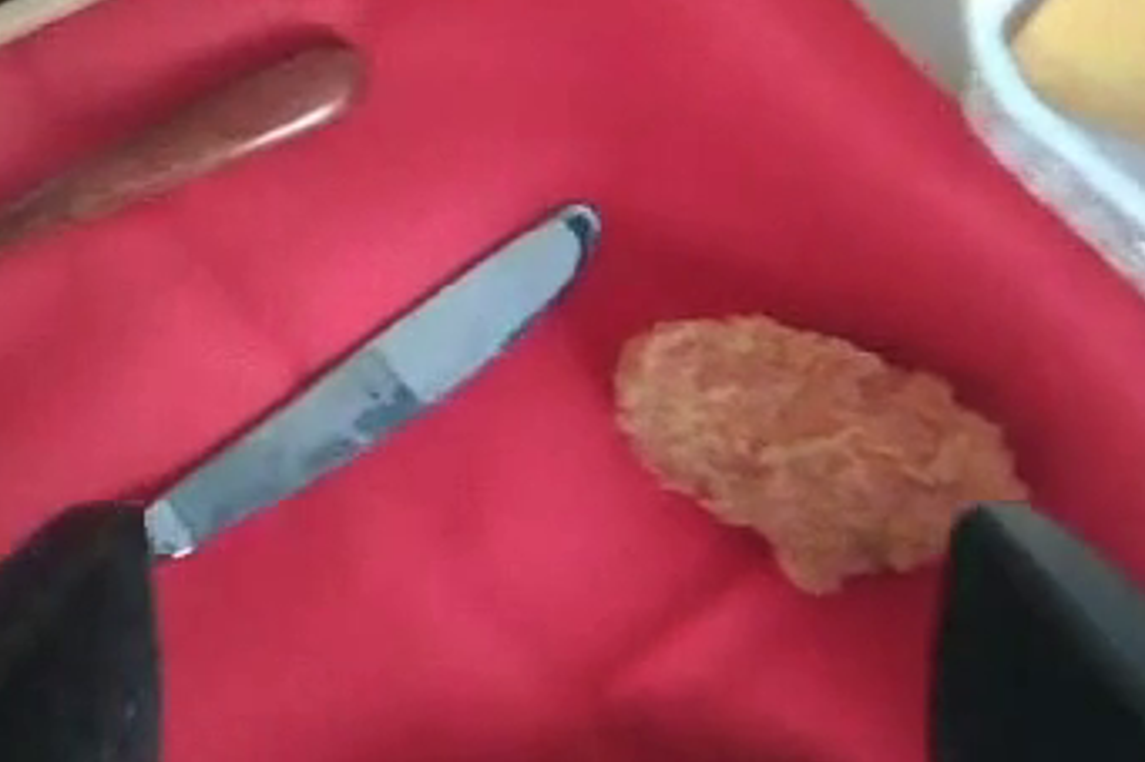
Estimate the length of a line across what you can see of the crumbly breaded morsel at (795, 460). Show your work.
Actual size ~ 3.7 cm
Edges: (746, 525), (875, 357)
Size in the image = sqrt((875 - 746)**2 + (525 - 357)**2) = 212 px
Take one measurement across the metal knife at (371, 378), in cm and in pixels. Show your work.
Actual size ~ 1.6 cm
Edges: (353, 353), (403, 421)
Size in the image = sqrt((403 - 353)**2 + (421 - 353)**2) = 84 px
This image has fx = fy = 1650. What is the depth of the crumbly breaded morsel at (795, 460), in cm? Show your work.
Distance from the camera = focal length * actual size / size in the image = 1650 * 3.7 / 212 = 28.8 cm
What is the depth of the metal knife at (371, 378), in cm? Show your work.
Distance from the camera = focal length * actual size / size in the image = 1650 * 1.6 / 84 = 31.4 cm
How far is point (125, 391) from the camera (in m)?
0.317
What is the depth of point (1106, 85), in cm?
27.6
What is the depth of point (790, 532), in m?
0.283
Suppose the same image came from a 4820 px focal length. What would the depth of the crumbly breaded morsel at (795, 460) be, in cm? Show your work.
Distance from the camera = focal length * actual size / size in the image = 4820 * 3.7 / 212 = 84.1 cm
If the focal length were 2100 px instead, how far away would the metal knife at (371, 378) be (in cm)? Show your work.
Distance from the camera = focal length * actual size / size in the image = 2100 * 1.6 / 84 = 40.0 cm
